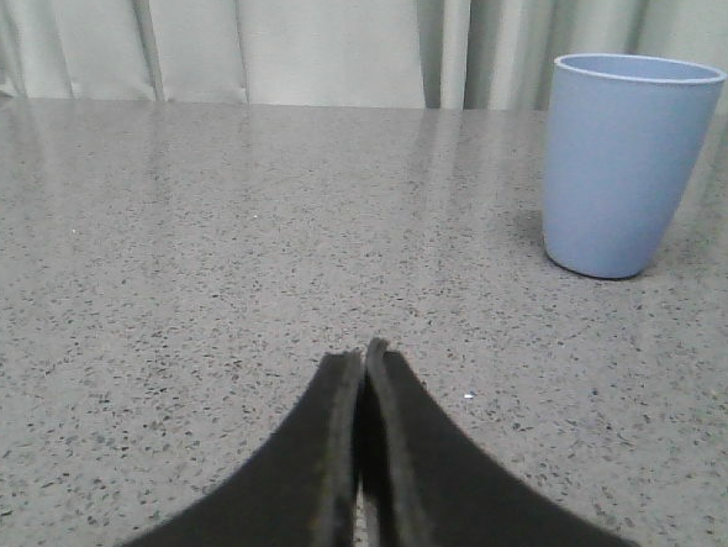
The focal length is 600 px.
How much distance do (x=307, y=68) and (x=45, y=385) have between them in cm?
49.4

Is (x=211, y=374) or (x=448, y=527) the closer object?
(x=448, y=527)

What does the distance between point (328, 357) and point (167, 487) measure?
104 millimetres

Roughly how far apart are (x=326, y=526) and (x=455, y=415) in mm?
166

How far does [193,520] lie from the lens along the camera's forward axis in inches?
2.55

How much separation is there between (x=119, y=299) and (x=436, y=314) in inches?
5.91

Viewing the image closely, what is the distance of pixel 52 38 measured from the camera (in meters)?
0.62

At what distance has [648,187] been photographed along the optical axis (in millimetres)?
287

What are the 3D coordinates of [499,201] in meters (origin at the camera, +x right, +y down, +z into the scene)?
(0.094, -0.050, 0.420)

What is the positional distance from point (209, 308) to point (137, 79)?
1.476ft

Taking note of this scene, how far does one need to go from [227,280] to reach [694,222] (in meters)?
0.30

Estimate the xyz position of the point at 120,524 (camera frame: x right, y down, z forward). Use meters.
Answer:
(-0.070, 0.072, 0.179)

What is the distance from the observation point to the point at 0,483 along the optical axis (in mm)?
190

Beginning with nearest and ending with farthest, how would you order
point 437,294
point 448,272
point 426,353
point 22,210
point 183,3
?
point 426,353 < point 437,294 < point 448,272 < point 22,210 < point 183,3

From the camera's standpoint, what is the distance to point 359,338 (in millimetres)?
265

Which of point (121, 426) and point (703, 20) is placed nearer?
point (121, 426)

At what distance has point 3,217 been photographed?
365 mm

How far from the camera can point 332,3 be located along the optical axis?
2.004 feet

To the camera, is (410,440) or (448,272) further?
(448,272)

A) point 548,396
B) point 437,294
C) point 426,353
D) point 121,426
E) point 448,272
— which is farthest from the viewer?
point 448,272

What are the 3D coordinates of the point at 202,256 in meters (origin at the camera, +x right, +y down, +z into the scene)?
(-0.088, -0.009, 0.330)

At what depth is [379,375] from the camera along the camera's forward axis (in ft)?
0.35

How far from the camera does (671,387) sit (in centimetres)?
24.4
